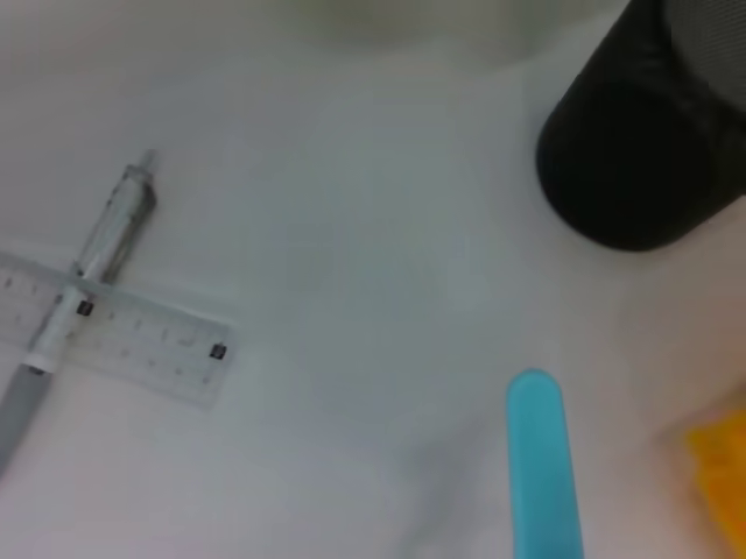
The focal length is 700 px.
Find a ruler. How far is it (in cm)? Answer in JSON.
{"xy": [164, 348], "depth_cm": 24.8}
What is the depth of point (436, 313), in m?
0.281
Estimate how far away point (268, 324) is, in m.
0.270
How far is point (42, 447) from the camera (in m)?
0.245
